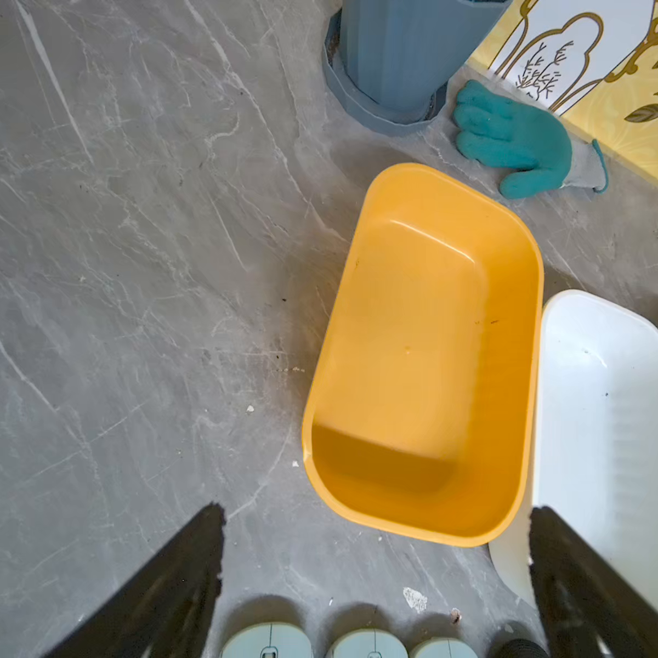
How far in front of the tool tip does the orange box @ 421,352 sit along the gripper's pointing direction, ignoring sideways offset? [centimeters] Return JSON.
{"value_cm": 21.3}
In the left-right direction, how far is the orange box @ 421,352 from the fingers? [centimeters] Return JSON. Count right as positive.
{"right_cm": 4.5}
